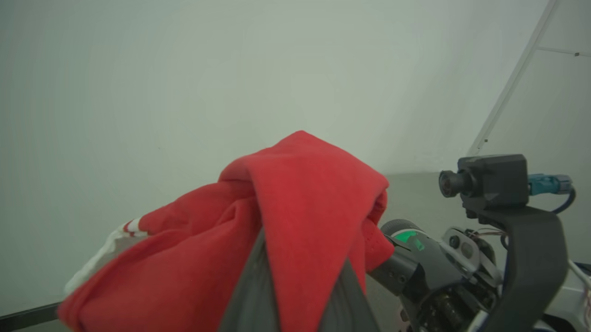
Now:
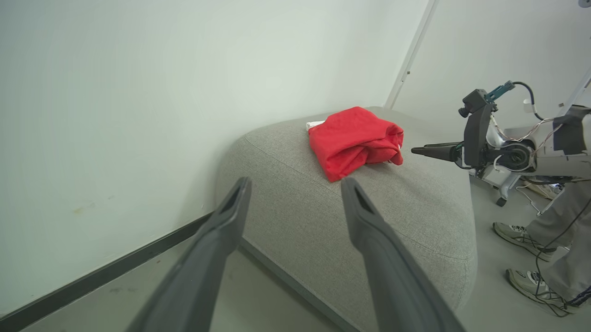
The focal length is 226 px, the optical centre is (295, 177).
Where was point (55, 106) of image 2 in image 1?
[206, 168]
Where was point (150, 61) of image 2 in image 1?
[260, 144]
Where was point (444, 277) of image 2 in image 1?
out of view
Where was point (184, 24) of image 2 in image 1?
[284, 123]
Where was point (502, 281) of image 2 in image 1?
out of view
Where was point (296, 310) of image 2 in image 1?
out of view
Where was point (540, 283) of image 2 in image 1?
out of view
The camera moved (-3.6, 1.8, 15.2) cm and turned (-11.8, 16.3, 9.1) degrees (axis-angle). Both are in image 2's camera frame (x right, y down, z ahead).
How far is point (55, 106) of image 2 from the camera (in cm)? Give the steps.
Match in image 1: (206, 168)
Lens distortion: too large to triangulate
Estimated depth ≈ 27.6 cm
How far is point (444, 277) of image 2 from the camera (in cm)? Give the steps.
Match in image 1: out of view, so can't triangulate
Estimated depth ≈ 34.4 cm
